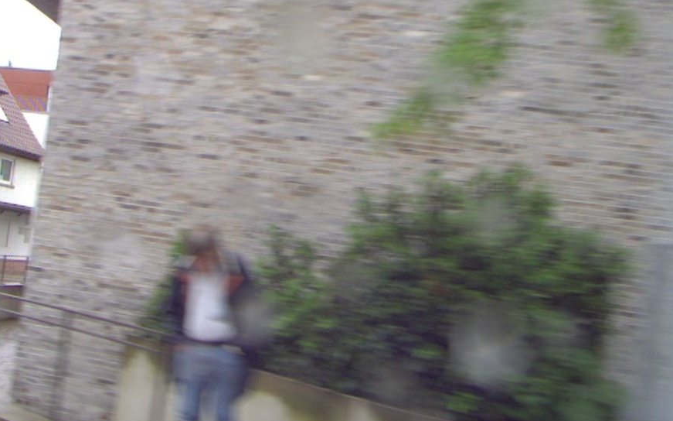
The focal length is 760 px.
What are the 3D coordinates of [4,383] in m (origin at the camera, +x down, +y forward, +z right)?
(2.40, 10.59, -4.81)

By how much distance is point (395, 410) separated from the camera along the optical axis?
508 cm

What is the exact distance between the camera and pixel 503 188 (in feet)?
22.6

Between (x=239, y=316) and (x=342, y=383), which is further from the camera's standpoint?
(x=342, y=383)

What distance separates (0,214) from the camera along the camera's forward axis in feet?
115

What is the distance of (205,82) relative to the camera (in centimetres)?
836

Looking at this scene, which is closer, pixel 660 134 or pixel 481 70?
pixel 481 70

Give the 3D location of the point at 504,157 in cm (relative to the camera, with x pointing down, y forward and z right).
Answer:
(-51, 811, 173)

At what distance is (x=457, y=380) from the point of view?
5.05 meters

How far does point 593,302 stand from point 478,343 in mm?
1333

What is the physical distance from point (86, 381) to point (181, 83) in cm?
333

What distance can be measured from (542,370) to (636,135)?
148 inches

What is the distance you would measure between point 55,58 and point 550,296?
577cm

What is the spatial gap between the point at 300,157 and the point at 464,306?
2.98 metres

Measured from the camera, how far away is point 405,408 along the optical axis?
5.18 metres

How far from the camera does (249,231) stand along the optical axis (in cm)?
822

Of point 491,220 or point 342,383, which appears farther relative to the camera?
point 491,220

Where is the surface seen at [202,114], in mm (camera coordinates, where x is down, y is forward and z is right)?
(-1005, 8344, -1469)

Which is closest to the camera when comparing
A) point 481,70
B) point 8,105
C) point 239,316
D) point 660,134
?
point 481,70

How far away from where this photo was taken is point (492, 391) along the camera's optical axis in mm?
5071

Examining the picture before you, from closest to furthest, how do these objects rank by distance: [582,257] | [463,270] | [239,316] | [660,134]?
[239,316], [463,270], [582,257], [660,134]

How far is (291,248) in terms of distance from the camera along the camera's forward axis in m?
6.96

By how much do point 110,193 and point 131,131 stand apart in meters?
0.71
